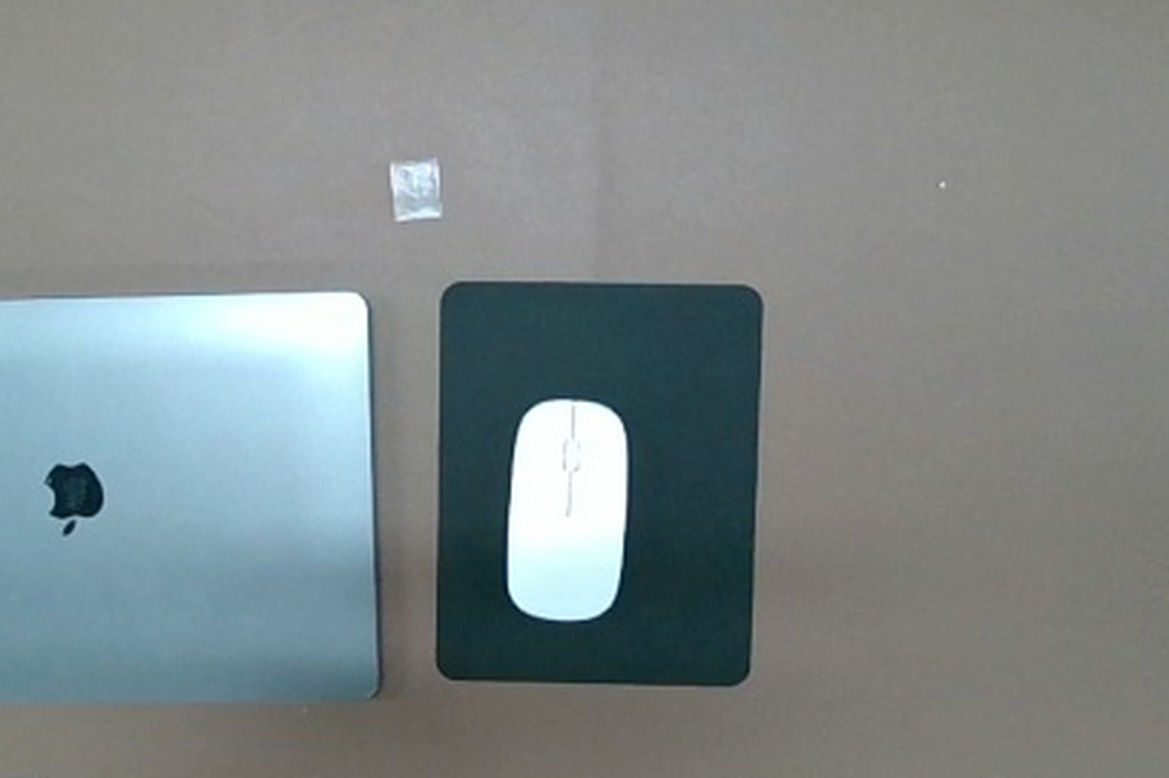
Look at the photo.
After the laptop and the mouse trade places, the laptop ends up on which side of where it started in the image, left or right?
=> right
When shrinking the frame from the left edge only, which survives the crop longest, the laptop or the mouse?
=> the mouse
